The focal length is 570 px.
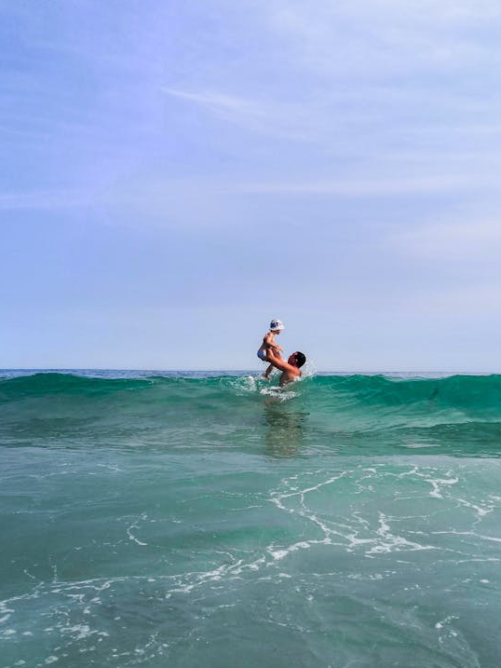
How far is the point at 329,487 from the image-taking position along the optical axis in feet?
23.6

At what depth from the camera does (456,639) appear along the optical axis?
132 inches

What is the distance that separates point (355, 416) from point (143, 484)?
30.5 feet

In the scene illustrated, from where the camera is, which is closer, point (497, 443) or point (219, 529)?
point (219, 529)

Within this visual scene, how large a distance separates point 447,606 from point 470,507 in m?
2.76

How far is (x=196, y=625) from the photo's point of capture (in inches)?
140

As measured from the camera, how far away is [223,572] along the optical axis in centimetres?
447

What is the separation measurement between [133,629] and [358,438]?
8994 mm

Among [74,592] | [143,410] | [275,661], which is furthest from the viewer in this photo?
[143,410]

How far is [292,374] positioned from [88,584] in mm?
13754

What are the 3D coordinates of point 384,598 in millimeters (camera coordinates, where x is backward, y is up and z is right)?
(-3922, -1875, 943)

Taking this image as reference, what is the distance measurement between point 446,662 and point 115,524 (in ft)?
11.8

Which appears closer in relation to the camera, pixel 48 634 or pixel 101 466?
pixel 48 634

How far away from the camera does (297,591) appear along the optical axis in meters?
4.06

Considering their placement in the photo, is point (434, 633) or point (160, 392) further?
point (160, 392)

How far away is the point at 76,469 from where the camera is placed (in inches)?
334

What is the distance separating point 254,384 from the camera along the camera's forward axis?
1971 centimetres

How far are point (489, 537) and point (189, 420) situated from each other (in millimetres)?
10221

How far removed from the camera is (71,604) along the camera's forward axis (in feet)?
13.1

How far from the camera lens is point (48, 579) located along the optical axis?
4.47m

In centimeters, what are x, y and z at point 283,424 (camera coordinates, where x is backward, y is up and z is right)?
(-1377, -224, 81)

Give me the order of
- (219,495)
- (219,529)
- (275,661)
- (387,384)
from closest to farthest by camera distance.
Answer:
(275,661), (219,529), (219,495), (387,384)

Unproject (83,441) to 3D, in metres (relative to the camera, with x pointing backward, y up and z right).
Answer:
(-11.67, -2.23, -3.43)
